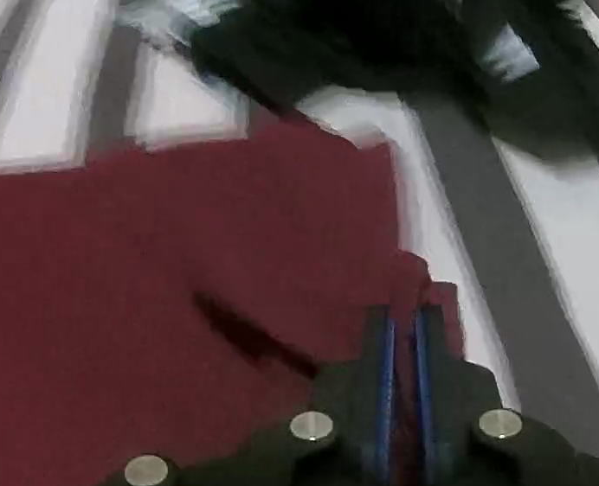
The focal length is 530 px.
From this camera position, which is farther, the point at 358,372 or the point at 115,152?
the point at 115,152

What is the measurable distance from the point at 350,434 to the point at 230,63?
26.2cm

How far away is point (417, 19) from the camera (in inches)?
11.76

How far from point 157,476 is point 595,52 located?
0.297 m

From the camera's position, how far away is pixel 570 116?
0.846 ft

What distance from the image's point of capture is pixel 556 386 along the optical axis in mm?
189

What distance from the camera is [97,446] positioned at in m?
0.168

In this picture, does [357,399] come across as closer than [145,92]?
Yes

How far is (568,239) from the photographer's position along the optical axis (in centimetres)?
23.0

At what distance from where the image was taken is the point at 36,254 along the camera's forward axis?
0.711ft

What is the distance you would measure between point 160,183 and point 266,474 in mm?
186

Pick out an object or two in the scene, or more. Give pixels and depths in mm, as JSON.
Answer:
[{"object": "striped bed cover", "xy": [590, 304], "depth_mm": 209}, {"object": "maroon garment", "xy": [112, 304], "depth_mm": 203}]

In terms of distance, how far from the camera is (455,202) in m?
0.247

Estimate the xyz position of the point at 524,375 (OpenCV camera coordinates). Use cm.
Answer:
(8.6, 5.5, 19.4)

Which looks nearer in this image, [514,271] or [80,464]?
[80,464]

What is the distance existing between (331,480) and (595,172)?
25.0 cm

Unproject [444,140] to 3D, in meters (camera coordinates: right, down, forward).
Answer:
(0.076, -0.054, 0.272)

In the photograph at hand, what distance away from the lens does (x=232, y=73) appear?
301 millimetres
